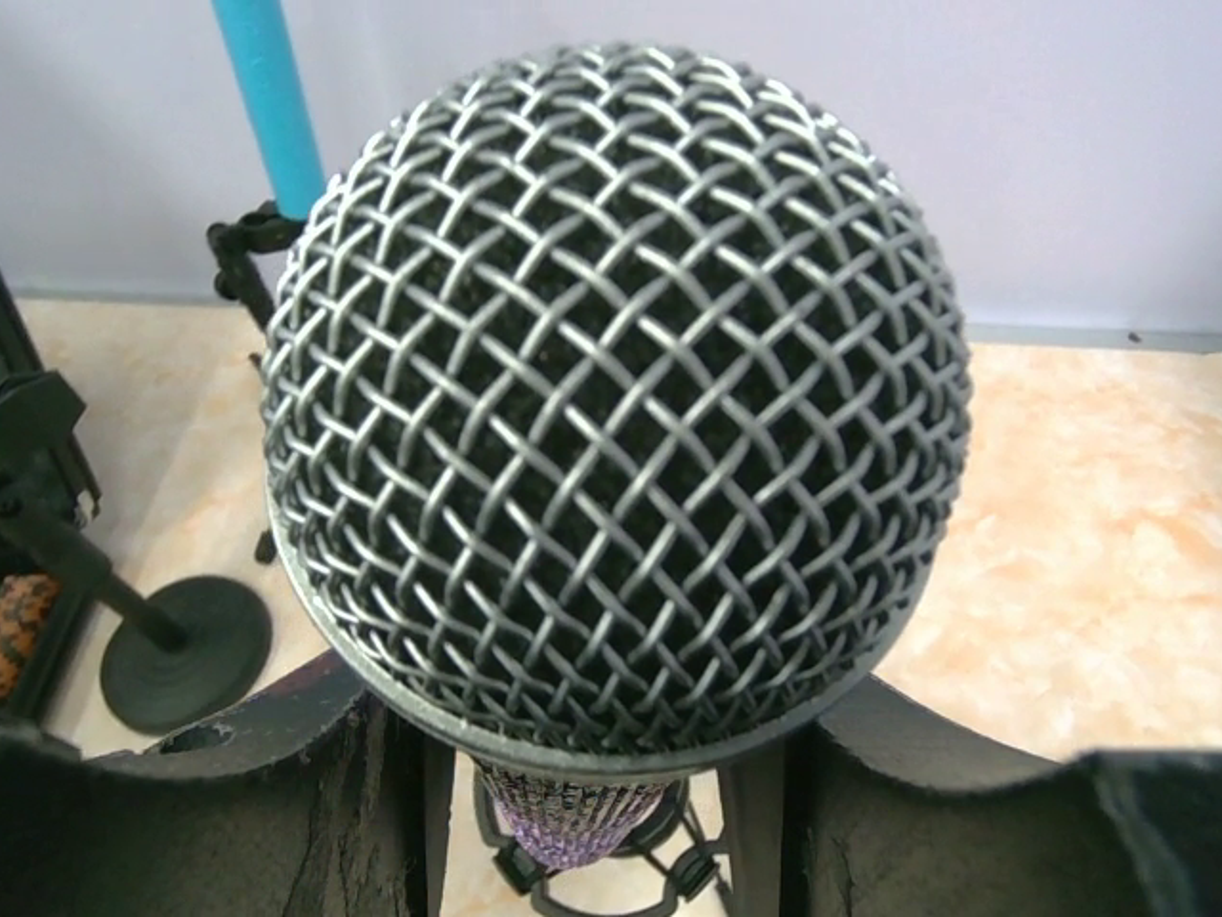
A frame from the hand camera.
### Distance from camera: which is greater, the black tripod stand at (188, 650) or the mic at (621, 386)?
Looks like the black tripod stand.

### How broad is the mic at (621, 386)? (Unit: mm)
Around 63 mm across.

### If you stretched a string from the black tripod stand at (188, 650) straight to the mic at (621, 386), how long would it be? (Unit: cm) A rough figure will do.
55 cm or so.

